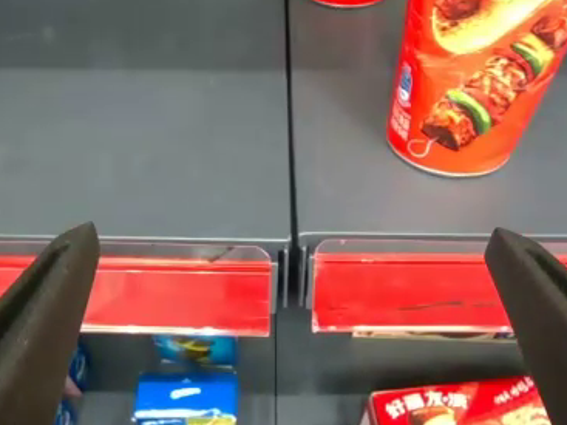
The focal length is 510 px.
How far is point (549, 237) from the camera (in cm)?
23.3
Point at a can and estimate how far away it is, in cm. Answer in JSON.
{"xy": [490, 28], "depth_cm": 20.2}
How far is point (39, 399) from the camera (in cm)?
8.8
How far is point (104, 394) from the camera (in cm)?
62.8
